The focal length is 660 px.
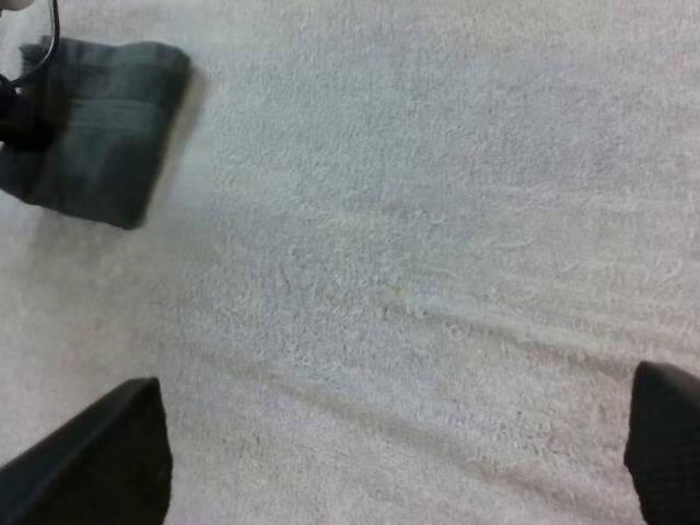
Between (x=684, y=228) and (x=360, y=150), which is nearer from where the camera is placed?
(x=684, y=228)

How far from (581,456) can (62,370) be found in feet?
1.28

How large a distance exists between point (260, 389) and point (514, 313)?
0.17 metres

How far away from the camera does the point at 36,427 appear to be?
0.53 metres

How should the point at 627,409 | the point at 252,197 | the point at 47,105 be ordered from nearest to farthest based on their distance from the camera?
the point at 627,409
the point at 252,197
the point at 47,105

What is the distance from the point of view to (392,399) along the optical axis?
0.40 meters

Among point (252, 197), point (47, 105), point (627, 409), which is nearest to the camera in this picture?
point (627, 409)

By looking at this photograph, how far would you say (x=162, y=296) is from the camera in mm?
497

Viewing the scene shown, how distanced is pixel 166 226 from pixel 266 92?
0.13 m

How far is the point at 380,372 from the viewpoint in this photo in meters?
0.41

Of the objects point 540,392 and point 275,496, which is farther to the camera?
point 275,496

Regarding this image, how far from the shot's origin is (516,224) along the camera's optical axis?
38.9 cm

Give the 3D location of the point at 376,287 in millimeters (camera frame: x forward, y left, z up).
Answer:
(420, -12, -9)

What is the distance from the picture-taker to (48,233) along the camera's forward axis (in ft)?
1.87

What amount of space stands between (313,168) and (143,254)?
15.5 cm

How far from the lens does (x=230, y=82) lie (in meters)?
0.52

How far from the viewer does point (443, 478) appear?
375 mm

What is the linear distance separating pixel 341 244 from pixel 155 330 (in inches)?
6.34

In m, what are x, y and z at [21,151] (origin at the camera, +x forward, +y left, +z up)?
(0.579, 0.290, 0.105)

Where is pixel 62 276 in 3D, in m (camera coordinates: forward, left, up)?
(0.550, 0.242, -0.003)

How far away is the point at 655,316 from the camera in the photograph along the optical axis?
34.6 centimetres

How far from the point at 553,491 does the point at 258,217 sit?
0.26 meters

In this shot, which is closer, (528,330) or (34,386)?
(528,330)
